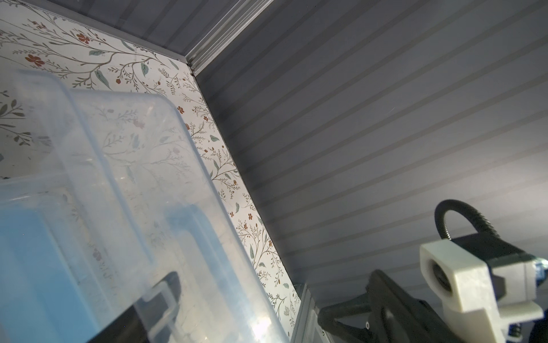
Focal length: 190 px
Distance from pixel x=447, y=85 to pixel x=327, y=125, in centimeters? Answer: 24.5cm
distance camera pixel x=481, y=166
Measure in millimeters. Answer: 401mm
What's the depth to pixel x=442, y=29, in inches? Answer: 15.0in
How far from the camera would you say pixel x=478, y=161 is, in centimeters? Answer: 40.1cm
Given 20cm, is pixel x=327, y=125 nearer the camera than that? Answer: No
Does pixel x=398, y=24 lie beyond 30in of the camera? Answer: No
